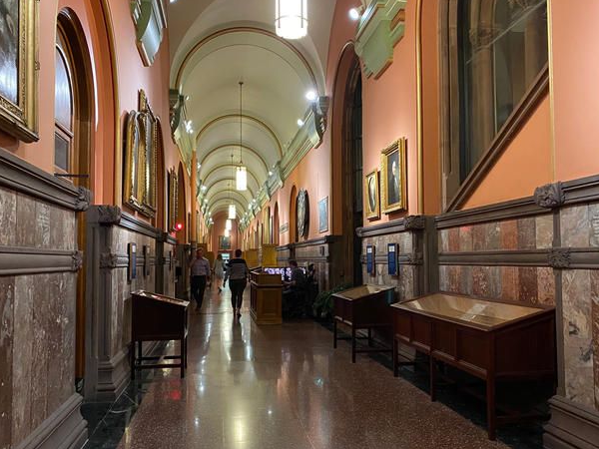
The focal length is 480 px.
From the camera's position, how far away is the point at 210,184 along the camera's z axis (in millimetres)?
30175

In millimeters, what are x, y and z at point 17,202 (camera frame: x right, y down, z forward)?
(-1513, -120, 2618)

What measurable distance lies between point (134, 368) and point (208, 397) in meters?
1.17

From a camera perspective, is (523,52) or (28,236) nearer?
(28,236)

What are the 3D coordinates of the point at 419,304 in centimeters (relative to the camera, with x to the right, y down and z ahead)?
(124, 83, 491)

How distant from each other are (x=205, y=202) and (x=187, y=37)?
20.3 metres

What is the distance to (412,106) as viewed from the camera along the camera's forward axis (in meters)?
5.95

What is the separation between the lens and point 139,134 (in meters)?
6.29

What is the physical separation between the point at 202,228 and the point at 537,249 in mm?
23806

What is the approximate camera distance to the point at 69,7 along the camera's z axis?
13.9 feet

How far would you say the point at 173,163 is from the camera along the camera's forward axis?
10909mm

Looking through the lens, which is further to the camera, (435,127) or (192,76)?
(192,76)

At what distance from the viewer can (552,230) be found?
359 cm

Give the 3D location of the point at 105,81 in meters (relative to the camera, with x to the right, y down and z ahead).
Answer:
(-2.04, -1.50, 5.12)

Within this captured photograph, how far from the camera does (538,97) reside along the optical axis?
4.10 meters

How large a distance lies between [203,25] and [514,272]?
28.5 feet

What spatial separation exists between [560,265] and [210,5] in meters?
8.48

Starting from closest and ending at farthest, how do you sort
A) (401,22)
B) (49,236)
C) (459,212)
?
(49,236)
(459,212)
(401,22)

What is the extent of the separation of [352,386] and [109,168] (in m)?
3.44

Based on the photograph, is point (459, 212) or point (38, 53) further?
point (459, 212)

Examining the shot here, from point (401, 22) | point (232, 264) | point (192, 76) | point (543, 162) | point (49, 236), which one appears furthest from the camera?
point (192, 76)

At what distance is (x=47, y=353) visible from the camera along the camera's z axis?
10.1 ft

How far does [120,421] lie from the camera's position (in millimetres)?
3927
